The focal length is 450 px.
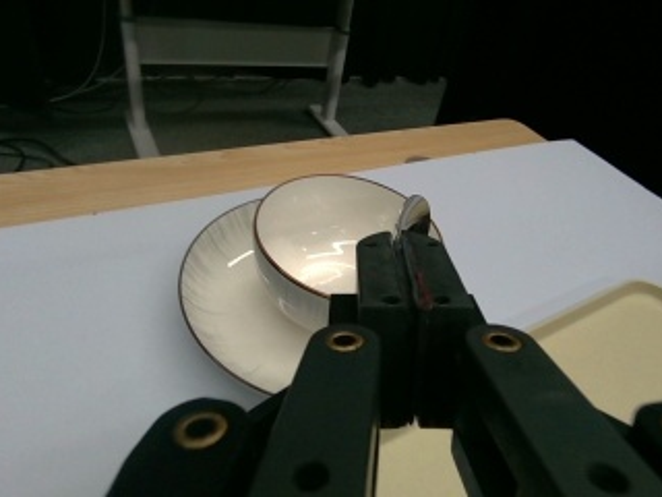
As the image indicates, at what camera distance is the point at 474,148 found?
1.937 feet

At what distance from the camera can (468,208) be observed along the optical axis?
0.439 metres

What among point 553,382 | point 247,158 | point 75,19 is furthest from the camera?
point 75,19

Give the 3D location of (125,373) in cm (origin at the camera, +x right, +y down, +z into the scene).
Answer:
(-11.5, 7.0, 25.6)

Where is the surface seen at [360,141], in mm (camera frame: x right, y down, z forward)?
(37, -130, 548)

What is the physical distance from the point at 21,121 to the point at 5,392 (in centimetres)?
170.5

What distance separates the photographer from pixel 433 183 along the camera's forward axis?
0.463 m

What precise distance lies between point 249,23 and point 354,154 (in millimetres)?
1344

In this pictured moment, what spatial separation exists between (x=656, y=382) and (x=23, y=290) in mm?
430

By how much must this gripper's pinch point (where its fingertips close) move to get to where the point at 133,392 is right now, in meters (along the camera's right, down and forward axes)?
(-0.122, 0.071, 0.136)

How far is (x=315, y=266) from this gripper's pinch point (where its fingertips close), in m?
0.187

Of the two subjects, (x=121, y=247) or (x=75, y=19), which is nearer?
(x=121, y=247)

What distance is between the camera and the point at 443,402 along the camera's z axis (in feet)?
0.266

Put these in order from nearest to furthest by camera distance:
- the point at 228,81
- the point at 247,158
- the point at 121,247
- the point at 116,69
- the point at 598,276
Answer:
the point at 121,247 → the point at 598,276 → the point at 247,158 → the point at 116,69 → the point at 228,81

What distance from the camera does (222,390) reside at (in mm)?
258

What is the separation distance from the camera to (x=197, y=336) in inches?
9.77

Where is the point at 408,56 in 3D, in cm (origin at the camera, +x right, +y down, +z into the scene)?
(42.0, -103.1, 239.6)

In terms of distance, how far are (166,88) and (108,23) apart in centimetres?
39.6

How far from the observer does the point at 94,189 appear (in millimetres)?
397

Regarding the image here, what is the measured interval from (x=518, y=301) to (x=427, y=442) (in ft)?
0.508

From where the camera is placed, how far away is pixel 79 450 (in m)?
0.223

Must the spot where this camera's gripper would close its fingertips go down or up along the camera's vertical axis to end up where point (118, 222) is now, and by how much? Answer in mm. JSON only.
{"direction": "up", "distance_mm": 27}

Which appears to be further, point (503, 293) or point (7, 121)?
point (7, 121)

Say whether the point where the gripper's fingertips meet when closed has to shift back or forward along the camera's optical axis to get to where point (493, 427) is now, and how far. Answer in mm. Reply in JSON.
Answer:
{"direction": "back", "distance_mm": 52}

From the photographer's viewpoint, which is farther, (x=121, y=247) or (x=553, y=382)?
(x=121, y=247)

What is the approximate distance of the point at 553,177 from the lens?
52.3 cm

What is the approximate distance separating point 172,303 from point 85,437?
0.303ft
